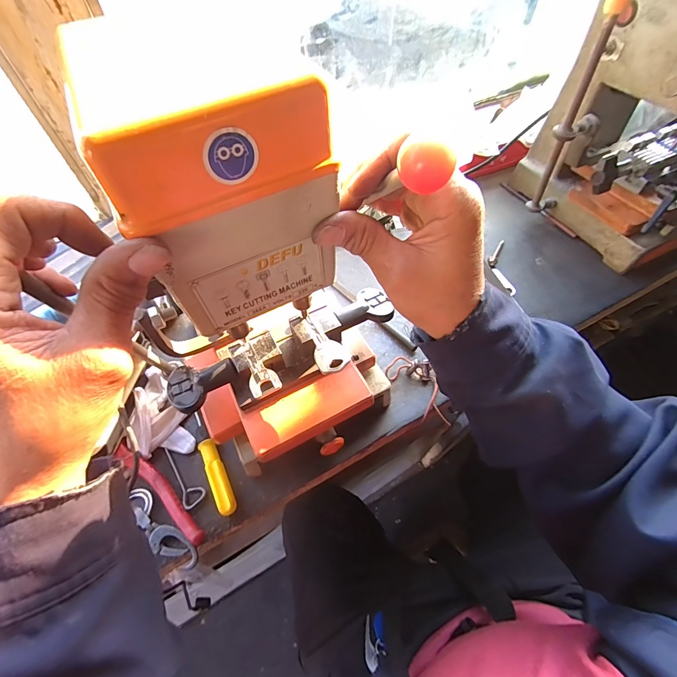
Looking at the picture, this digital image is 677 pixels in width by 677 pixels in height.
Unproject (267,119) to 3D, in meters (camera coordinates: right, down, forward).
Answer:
(-0.031, -0.094, 0.155)

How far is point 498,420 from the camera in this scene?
0.258 meters

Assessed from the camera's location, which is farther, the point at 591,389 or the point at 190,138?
the point at 591,389

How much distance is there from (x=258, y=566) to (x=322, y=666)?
28.4cm

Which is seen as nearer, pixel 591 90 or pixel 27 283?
pixel 27 283

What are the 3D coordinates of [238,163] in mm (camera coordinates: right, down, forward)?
(-44, -78, 161)

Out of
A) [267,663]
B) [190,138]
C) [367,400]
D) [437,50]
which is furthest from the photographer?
[267,663]

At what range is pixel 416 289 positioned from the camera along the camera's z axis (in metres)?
0.209

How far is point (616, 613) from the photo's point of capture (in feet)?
0.813

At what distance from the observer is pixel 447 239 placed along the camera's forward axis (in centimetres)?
19.8

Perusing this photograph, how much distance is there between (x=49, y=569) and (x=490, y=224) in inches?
21.54

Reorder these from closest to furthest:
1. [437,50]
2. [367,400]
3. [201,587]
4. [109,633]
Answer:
[109,633] → [367,400] → [437,50] → [201,587]

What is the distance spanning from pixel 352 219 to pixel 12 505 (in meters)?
0.202

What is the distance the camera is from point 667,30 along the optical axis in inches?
12.95

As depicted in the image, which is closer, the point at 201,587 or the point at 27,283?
the point at 27,283

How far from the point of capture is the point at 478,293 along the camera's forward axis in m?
0.222

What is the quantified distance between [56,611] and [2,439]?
7.9cm

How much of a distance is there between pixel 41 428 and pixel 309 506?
0.496 meters

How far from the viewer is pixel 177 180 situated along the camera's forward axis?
15.4 cm

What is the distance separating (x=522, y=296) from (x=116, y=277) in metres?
0.431

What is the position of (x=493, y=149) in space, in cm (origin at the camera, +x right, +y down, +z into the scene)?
(22.4, -27.3, 52.2)

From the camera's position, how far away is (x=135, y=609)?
0.180 m

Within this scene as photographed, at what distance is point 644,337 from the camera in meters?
0.968
